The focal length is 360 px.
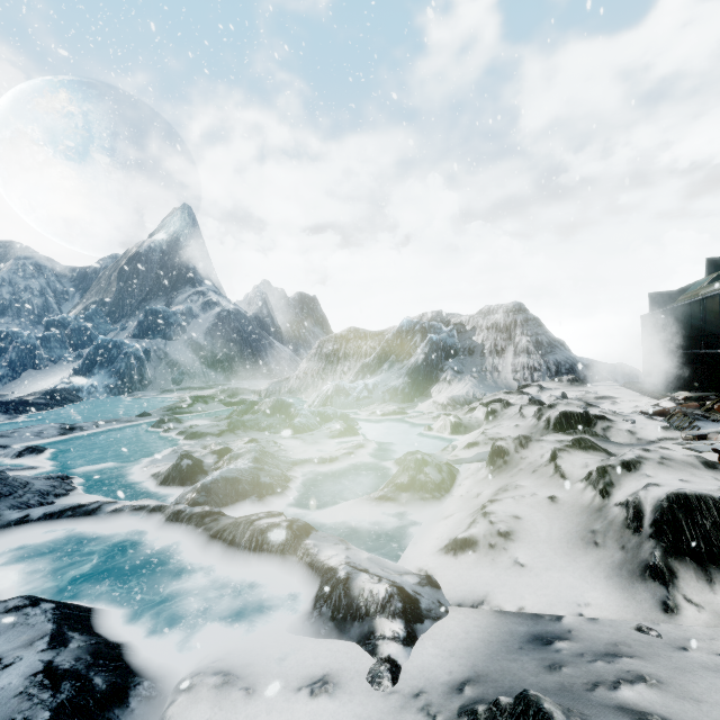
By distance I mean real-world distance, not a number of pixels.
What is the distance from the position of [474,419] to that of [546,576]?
334 inches

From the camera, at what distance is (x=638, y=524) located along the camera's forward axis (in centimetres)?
347

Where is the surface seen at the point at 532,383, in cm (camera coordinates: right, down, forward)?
(841, 112, 1753)

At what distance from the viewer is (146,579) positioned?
4.82 m

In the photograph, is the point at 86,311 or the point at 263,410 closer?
the point at 263,410

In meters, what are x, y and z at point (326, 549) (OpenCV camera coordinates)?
(-0.43, 2.45, 4.66)

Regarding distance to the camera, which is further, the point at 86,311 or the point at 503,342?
the point at 86,311

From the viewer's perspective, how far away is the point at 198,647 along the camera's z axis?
11.5 feet

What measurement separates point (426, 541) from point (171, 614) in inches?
126

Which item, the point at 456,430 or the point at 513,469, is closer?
the point at 513,469

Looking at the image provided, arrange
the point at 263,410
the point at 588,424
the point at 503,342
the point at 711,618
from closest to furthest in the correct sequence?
the point at 711,618
the point at 588,424
the point at 263,410
the point at 503,342

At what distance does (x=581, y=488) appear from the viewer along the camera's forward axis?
14.9ft

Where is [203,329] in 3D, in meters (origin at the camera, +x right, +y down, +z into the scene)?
(-20.79, -4.10, 47.69)

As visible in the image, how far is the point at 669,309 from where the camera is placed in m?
11.7

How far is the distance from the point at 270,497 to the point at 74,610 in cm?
338

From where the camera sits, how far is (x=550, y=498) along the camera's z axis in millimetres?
4648

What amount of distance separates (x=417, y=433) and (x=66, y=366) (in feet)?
152

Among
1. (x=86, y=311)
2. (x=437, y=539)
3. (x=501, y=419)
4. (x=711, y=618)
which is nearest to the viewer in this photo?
(x=711, y=618)

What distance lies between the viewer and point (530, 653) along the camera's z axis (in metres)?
2.65

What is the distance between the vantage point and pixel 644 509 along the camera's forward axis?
137 inches

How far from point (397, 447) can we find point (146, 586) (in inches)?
297

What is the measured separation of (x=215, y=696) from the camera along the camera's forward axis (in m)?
2.73

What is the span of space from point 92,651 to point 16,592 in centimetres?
250
